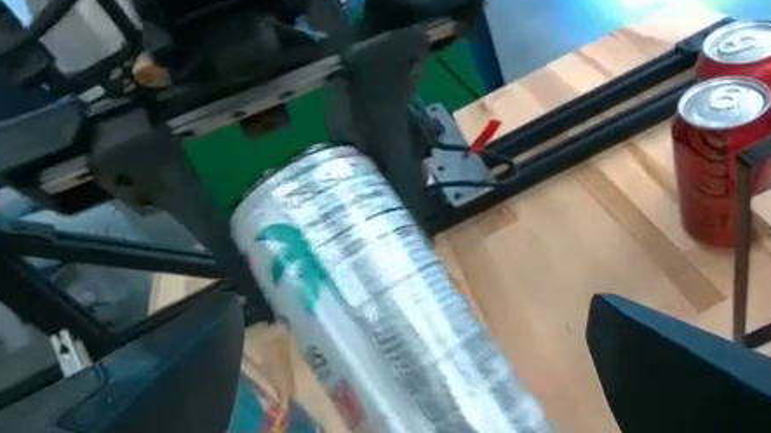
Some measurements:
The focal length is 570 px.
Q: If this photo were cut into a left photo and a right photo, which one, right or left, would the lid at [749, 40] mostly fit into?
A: right
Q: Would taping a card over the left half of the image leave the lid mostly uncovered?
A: yes
